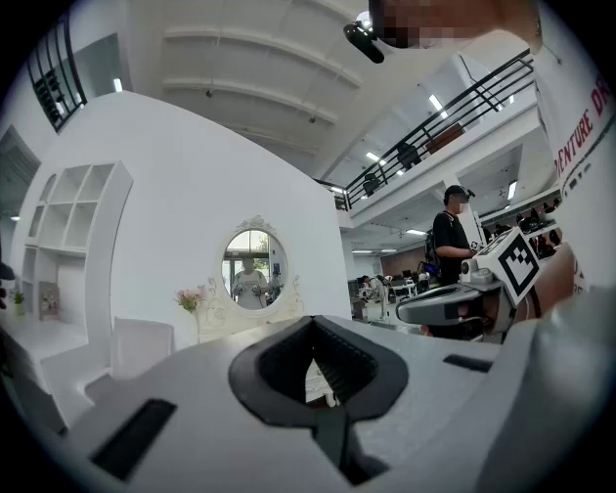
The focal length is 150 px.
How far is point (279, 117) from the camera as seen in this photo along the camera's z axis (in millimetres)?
3672

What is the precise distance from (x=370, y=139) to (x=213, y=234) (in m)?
5.642

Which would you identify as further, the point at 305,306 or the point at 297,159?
the point at 297,159

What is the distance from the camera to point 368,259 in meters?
6.091

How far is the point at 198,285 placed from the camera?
800mm

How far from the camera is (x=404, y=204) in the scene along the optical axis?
9.397ft

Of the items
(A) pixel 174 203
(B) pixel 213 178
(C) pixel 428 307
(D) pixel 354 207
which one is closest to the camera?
(C) pixel 428 307

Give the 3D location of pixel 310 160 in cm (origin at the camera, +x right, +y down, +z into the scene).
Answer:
(9.1, -330.9, 522.4)

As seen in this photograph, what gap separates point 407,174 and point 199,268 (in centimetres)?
351.8

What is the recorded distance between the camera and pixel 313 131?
4.246 meters

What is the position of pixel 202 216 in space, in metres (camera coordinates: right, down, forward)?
(-0.748, -0.211, 0.914)

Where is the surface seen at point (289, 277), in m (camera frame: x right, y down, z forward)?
(-0.136, 0.232, 1.094)

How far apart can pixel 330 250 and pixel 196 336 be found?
4.078ft

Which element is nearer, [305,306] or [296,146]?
[305,306]

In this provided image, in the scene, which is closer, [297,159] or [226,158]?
[226,158]

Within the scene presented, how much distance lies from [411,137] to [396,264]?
204.71 inches

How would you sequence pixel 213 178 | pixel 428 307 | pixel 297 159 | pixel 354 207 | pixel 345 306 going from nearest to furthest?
1. pixel 428 307
2. pixel 213 178
3. pixel 345 306
4. pixel 354 207
5. pixel 297 159

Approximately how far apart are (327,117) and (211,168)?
15.169 ft

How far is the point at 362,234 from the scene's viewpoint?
470.1 centimetres

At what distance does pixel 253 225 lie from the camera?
1056mm

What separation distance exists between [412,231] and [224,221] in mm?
5338

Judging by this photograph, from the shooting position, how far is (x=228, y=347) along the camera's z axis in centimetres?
5.9

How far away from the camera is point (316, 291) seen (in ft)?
3.860
